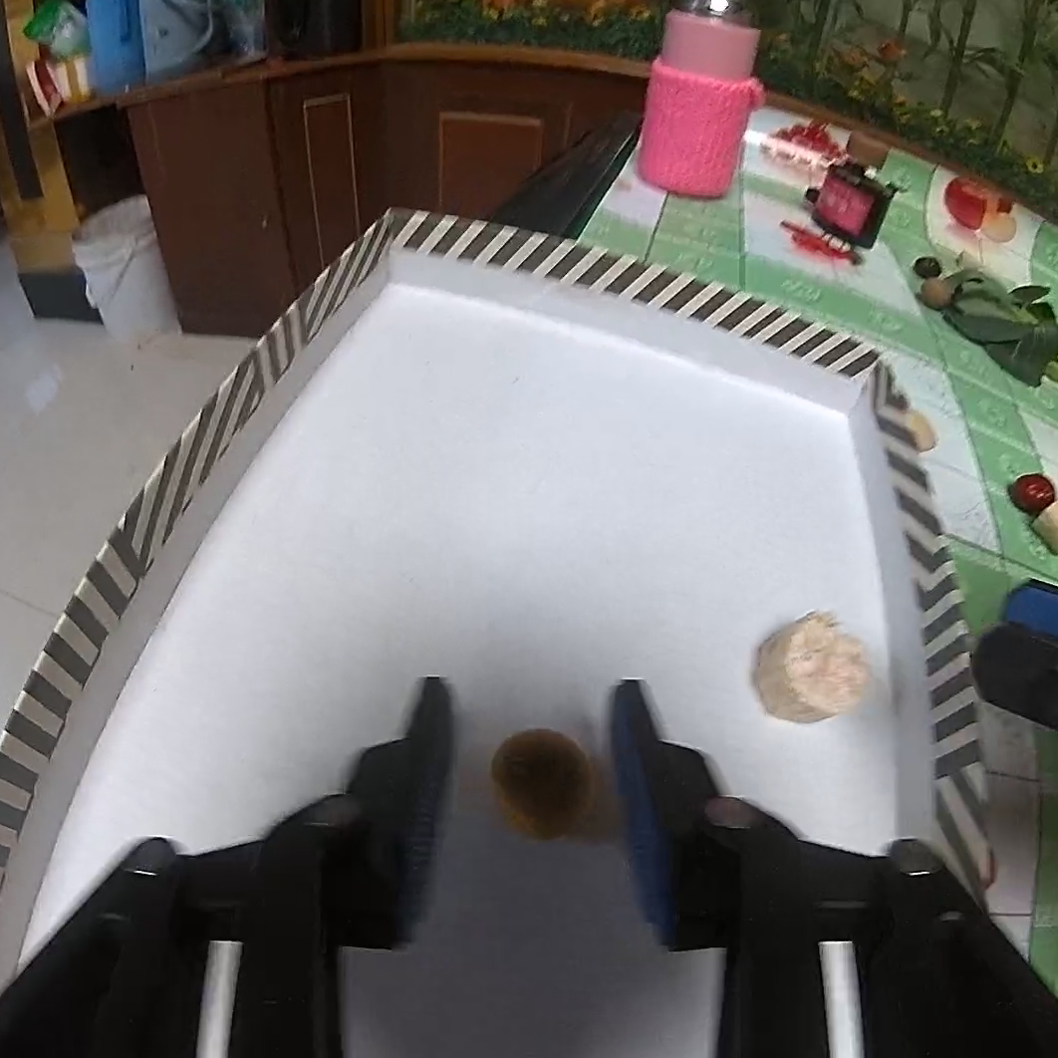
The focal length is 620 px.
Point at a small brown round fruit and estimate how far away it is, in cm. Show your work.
Location: (541, 782)
Endpoints: (494, 792), (594, 775)
Size in the image = √((594 - 494)² + (792 - 775)²) = 101 px
Physical size ≈ 2.3 cm
Distance from the camera = focal length · physical size / size in the image = 620 · 2.3 / 101 = 14.1 cm
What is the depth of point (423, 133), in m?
1.095
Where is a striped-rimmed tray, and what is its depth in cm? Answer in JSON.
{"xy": [636, 277], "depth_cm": 23.0}
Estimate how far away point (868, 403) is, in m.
0.228
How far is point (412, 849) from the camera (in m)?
0.079
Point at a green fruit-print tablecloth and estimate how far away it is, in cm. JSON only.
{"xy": [1024, 421], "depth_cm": 27.8}
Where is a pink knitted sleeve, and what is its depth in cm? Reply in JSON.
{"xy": [697, 118], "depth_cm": 34.1}
